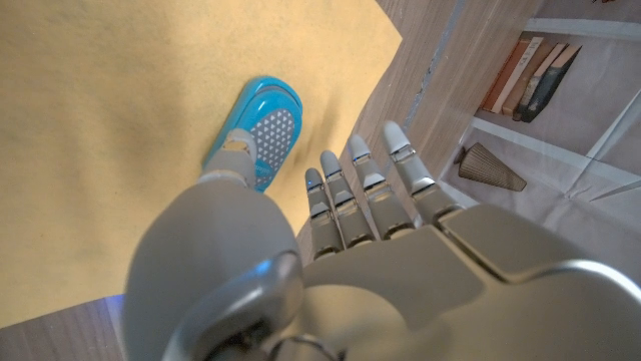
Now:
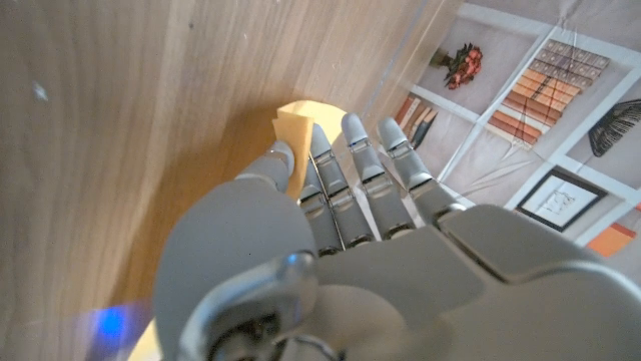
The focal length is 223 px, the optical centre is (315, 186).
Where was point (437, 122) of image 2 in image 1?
[581, 63]
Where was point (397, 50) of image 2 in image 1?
out of view
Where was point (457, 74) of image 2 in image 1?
out of view
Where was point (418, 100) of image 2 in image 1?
[538, 39]
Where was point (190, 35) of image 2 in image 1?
out of view
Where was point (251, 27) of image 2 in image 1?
out of view
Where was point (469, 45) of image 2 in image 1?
out of view
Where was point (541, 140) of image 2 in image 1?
out of view
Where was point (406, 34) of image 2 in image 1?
out of view
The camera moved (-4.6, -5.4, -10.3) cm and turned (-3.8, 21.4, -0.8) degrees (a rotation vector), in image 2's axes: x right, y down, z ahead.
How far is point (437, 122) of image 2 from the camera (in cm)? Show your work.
Match in image 1: (581, 63)
Lens distortion: small, but non-square pixels can throw off triangulation
Depth by eye ~ 58.8 cm
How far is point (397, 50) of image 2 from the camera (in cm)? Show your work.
Match in image 1: out of view, so can't triangulate
Depth by eye ~ 38.0 cm
